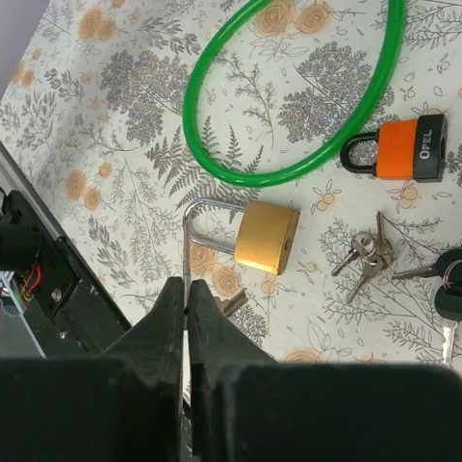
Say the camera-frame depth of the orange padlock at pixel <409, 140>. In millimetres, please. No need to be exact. approx. 292 mm
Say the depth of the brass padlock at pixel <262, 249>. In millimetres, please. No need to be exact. approx. 353 mm
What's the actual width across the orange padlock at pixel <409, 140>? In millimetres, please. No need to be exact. approx. 42 mm
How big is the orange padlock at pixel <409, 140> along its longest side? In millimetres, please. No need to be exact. approx. 74 mm
